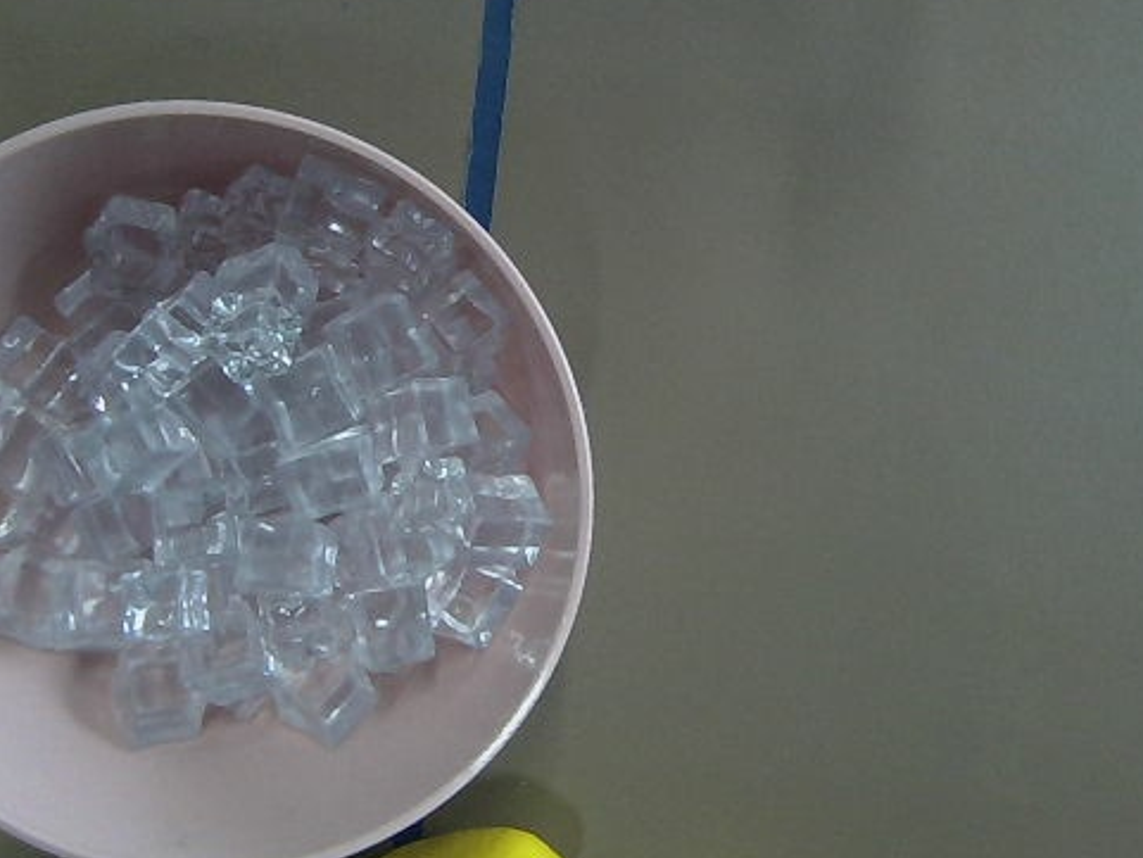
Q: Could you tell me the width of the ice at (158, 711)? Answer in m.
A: about 0.027 m
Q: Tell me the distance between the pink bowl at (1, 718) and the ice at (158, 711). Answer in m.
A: about 0.043 m
